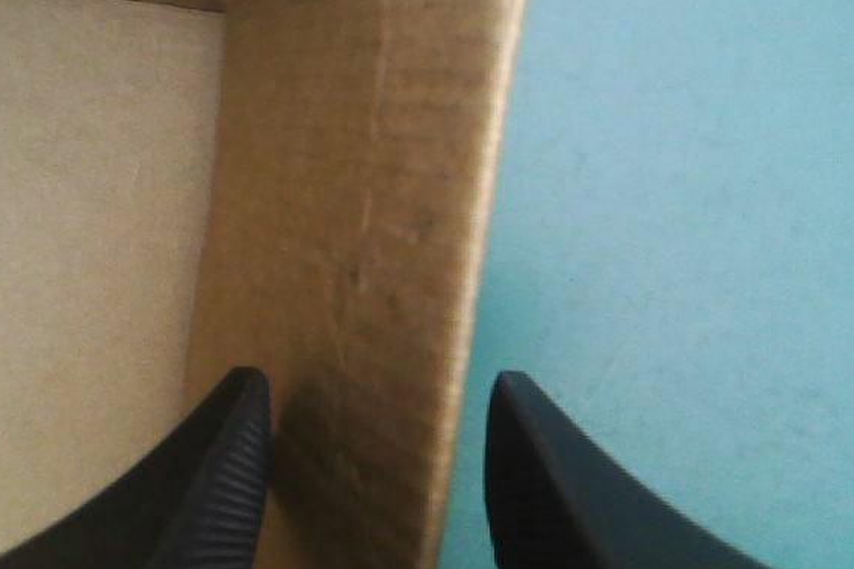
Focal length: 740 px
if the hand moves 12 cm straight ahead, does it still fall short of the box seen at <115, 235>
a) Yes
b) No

b) No

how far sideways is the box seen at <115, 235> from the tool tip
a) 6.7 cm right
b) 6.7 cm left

b) 6.7 cm left

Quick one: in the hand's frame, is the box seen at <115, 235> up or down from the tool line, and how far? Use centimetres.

0.3 cm up

